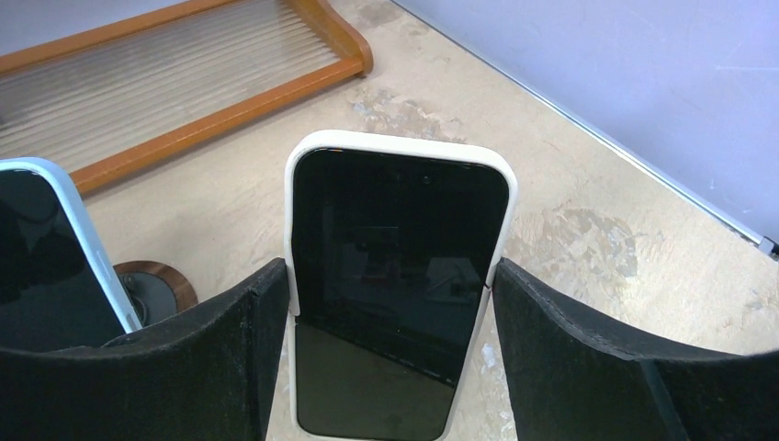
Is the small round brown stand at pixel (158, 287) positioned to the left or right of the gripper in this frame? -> Left, as far as I can tell.
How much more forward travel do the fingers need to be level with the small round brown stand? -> Approximately 59 mm.
